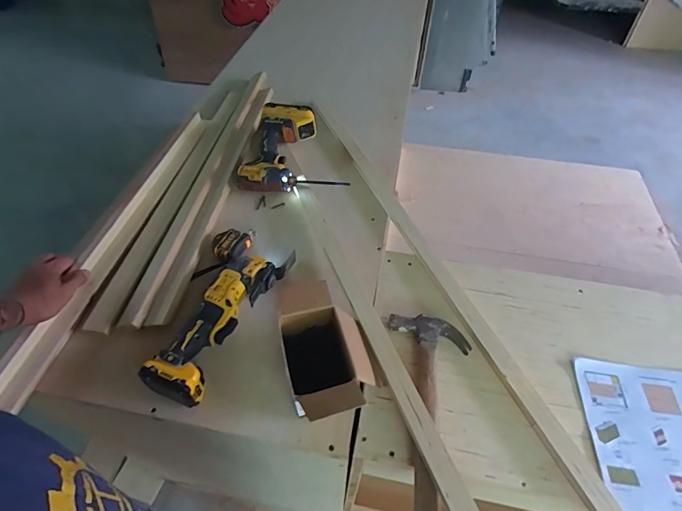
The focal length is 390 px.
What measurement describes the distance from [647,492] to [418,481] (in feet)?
0.976

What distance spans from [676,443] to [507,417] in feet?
0.754

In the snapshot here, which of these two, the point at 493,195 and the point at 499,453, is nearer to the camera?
the point at 499,453

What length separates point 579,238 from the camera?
185.1cm

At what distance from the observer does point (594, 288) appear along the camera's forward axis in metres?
0.720

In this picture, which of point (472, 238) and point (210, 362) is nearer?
point (210, 362)

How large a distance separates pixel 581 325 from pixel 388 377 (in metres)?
0.354

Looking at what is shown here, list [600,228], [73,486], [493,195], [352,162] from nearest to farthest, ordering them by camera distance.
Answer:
[73,486]
[352,162]
[600,228]
[493,195]

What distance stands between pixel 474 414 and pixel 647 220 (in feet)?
6.371

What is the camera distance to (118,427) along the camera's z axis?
1.908ft

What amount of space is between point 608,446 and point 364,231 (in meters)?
0.520

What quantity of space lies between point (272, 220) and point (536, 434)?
592 millimetres

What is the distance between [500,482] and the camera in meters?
0.513

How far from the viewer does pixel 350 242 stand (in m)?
0.773

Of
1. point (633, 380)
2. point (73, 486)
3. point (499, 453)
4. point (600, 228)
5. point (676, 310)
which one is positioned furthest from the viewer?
point (600, 228)

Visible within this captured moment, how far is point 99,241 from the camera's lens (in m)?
0.742

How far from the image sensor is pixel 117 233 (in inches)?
30.52

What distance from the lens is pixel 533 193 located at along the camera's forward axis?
2.067m

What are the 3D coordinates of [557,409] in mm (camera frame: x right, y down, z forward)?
(319, 227, 573)

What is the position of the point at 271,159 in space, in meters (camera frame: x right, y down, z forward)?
(-0.161, -0.220, 0.891)

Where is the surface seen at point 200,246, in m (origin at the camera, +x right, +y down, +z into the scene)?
(-0.269, -0.017, 0.741)

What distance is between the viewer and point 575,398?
58.1 cm
